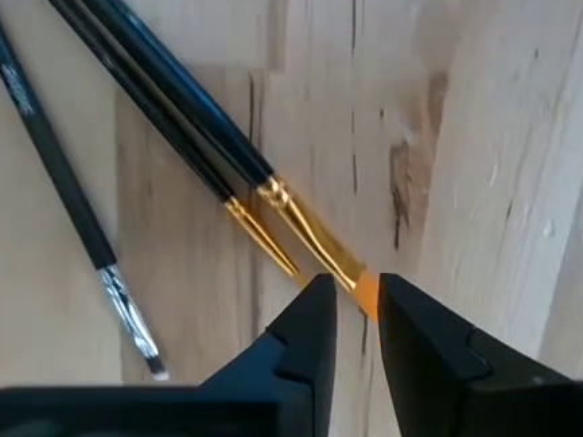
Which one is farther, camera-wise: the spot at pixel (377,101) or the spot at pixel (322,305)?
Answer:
the spot at pixel (377,101)
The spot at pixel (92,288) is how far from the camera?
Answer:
13.1 cm
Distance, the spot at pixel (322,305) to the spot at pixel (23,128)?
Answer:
9.4 cm
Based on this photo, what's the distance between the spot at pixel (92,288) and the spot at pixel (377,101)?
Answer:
9.7 cm
